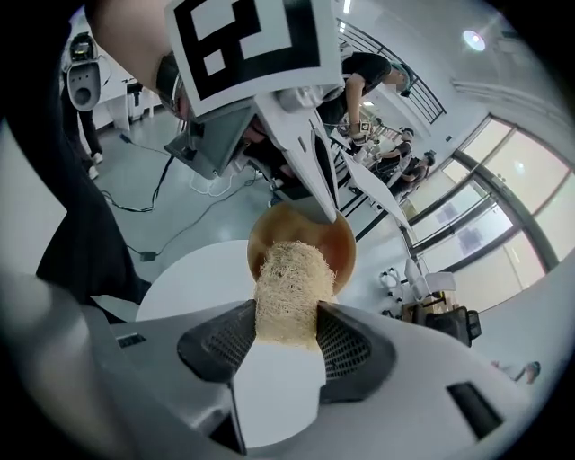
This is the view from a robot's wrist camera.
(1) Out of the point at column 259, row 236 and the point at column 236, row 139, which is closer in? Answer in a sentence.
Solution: The point at column 236, row 139 is the nearer one.
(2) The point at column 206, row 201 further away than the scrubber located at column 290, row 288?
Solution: yes
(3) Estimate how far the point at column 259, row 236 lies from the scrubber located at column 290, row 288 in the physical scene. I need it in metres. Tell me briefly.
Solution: 0.069 m
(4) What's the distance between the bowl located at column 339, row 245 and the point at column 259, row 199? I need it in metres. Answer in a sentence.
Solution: I'd say 1.323 m.
